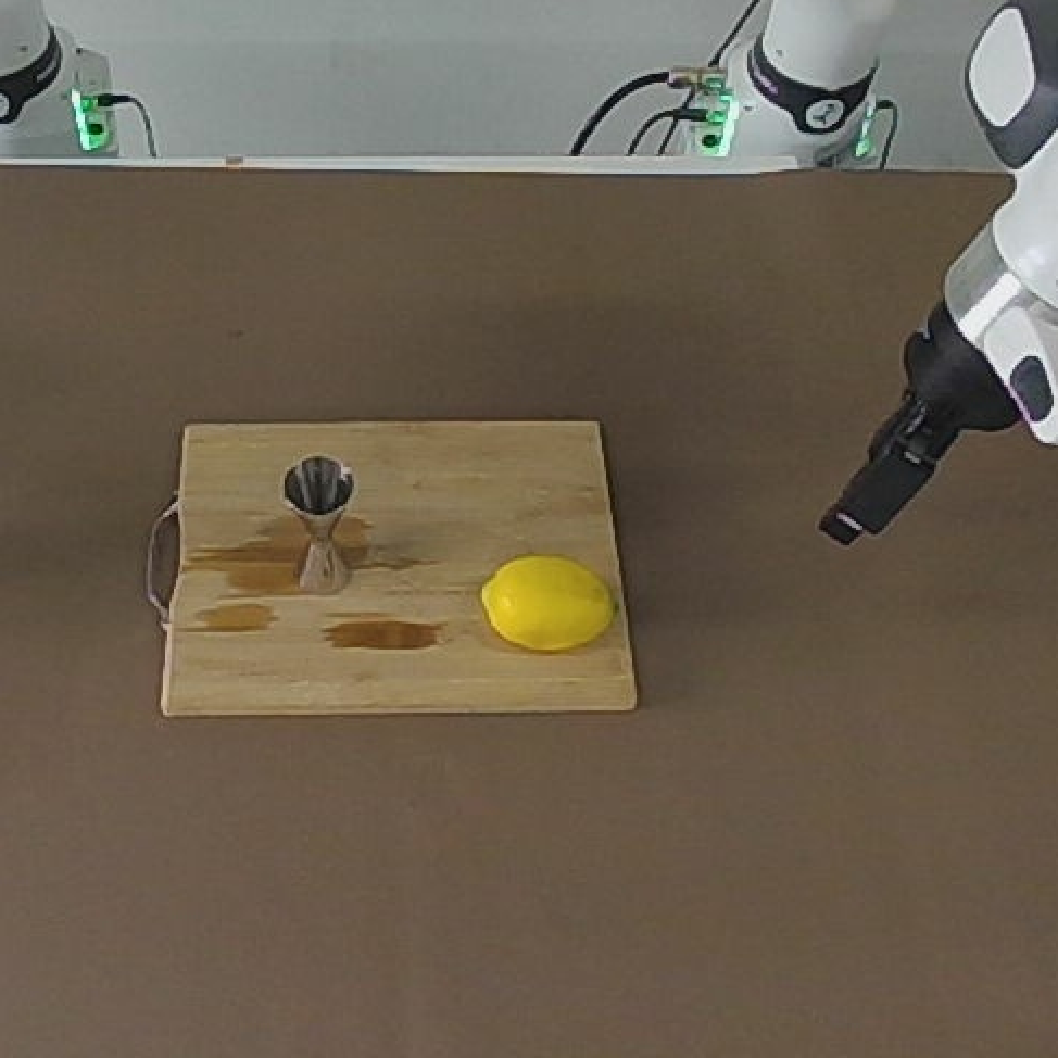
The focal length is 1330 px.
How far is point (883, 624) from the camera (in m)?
0.975
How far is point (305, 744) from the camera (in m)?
0.919
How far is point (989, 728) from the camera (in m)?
0.926
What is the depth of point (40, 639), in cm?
96.5
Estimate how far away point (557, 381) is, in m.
1.105
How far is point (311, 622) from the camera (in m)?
0.951
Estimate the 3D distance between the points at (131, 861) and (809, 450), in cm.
60.4
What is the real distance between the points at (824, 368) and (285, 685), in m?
0.528
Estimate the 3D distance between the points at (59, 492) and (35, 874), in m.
0.297
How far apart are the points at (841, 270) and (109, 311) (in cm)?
64.1
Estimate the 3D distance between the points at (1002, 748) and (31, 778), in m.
0.666
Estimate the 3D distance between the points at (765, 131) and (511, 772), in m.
0.754
